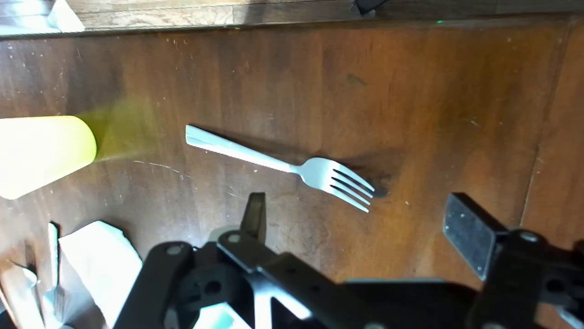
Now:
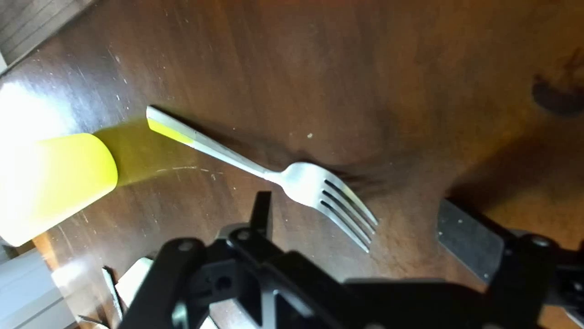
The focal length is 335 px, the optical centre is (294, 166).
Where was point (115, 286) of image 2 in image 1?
[58, 239]
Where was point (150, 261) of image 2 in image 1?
[106, 225]
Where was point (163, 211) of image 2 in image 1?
[130, 189]
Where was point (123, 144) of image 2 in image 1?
[109, 134]
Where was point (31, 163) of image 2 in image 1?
[37, 138]
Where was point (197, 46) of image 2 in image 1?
[193, 95]
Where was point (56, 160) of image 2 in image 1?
[54, 137]
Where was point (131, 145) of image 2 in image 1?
[116, 136]
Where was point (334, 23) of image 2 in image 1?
[282, 117]
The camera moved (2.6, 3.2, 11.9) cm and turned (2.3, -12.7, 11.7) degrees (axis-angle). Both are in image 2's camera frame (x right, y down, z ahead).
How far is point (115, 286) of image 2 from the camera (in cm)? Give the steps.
Match in image 1: (58, 239)
Lens distortion: small
Corrected for the turn = (58, 239) rotated by (-2.3, 12.7, -11.7) degrees = (171, 279)
Parallax in x = 171 - 115 = 56 px
Pixels from centre = 171 - 294 = -123 px
Depth = (focal length * move right - pixels from centre * move ahead) / parallax = (335 * 2.6 - (-123) * 11.9) / 56 = (871 - (-1463.7)) / 56 = 2334.7 / 56 = 41.7 cm
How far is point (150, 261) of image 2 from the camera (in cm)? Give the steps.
Match in image 1: (106, 225)
Lens distortion: small
Corrected for the turn = (106, 225) rotated by (-2.3, 12.7, -11.7) degrees = (208, 260)
Parallax in x = 208 - 150 = 58 px
Pixels from centre = 208 - 294 = -86 px
Depth = (focal length * move right - pixels from centre * move ahead) / parallax = (335 * 2.6 - (-86) * 11.9) / 58 = (871 - (-1023.4)) / 58 = 1894.4 / 58 = 32.7 cm
